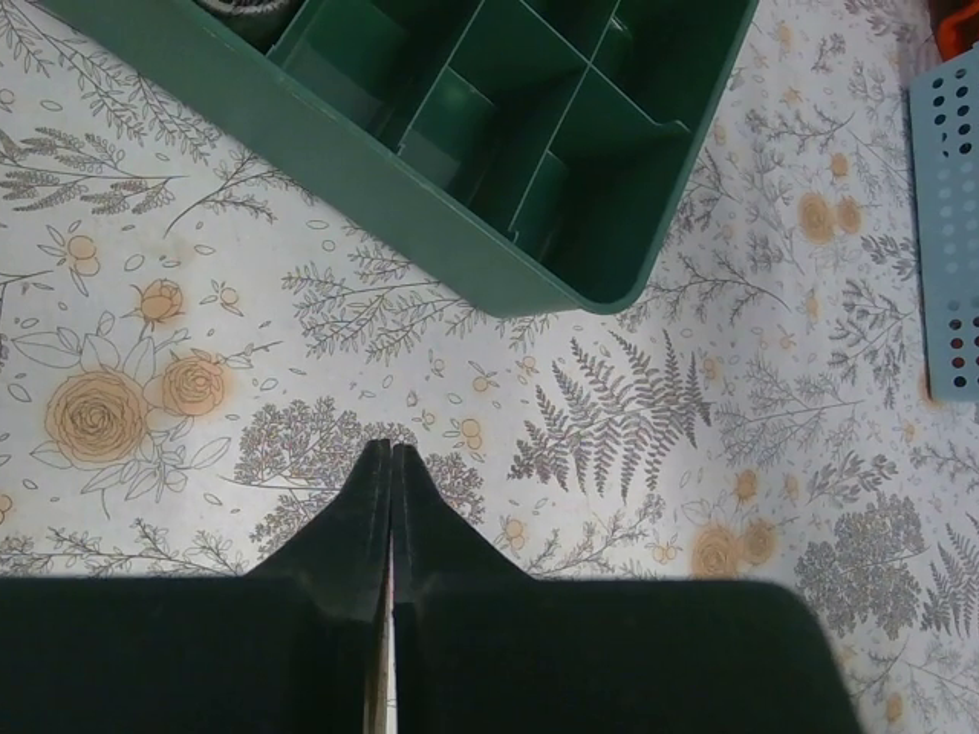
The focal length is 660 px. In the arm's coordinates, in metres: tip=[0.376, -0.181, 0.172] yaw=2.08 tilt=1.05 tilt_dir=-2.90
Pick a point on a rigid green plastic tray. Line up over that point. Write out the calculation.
Rigid green plastic tray: at (490, 123)
Where the gripper would land: (245, 452)
Offset right in the image ~ 0.123 m
Offset up in the image ~ 0.180 m
Image right, in the arm's axes = (cos(yaw), sin(yaw)) = (cos(2.08), sin(2.08)) = (-0.487, 0.873)
Image up, in the arm's axes = (-sin(yaw), cos(yaw)) = (-0.873, -0.487)
Move = offset right * image right + offset up * image up = 0.123 * (-0.487, 0.873) + 0.180 * (-0.873, -0.487) = (-0.217, 0.020) m
Goal = tip + move = (0.376, -0.181) + (-0.217, 0.020) = (0.159, -0.161) m
Length of the move = sqrt((-0.217)**2 + 0.020**2) = 0.218 m
Already lined up (within 0.02 m)? 0.218 >= 0.02, so no
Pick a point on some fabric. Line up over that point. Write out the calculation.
Fabric: at (94, 343)
Where the gripper would land: (245, 452)
Offset right in the image ~ -0.065 m
Offset up in the image ~ 0.045 m
Image right, in the arm's axes = (cos(yaw), sin(yaw)) = (cos(2.08), sin(2.08)) = (-0.487, 0.873)
Image up, in the arm's axes = (-sin(yaw), cos(yaw)) = (-0.873, -0.487)
Move = offset right * image right + offset up * image up = -0.065 * (-0.487, 0.873) + 0.045 * (-0.873, -0.487) = (-0.008, -0.079) m
Goal = tip + move = (0.376, -0.181) + (-0.008, -0.079) = (0.368, -0.260) m
Length of the move = sqrt((-0.008)**2 + (-0.079)**2) = 0.079 m
Already lined up (within 0.02 m)? 0.079 >= 0.02, so no
